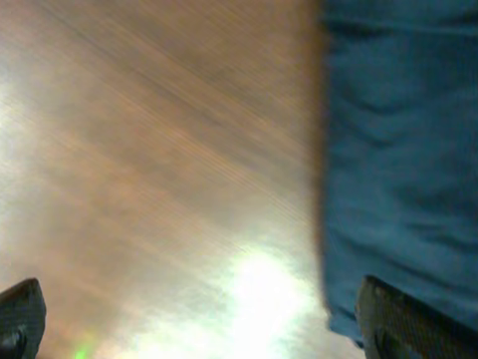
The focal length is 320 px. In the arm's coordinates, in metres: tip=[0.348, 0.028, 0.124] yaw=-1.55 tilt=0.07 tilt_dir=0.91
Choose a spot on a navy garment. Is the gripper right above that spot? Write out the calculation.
Navy garment: at (422, 209)
Spot straight below the gripper: (213, 150)
Error right in the picture: about 0.146 m
Error up in the picture: about -0.037 m
Picture right, in the arm's axes = (cos(yaw), sin(yaw)) = (cos(-1.55), sin(-1.55)) = (0.021, -1.000)
Picture up, in the arm's axes = (-sin(yaw), cos(yaw)) = (1.000, 0.021)
Move = error right * picture right + error up * picture up = 0.146 * (0.021, -1.000) + (-0.037) * (1.000, 0.021) = (-0.034, -0.147) m
Target = tip + move = (0.348, 0.028) + (-0.034, -0.147) = (0.314, -0.119) m
Distance to move = sqrt((-0.034)^2 + (-0.147)^2) = 0.151 m
Lined up (within 0.02 m)? 0.151 >= 0.02, so no
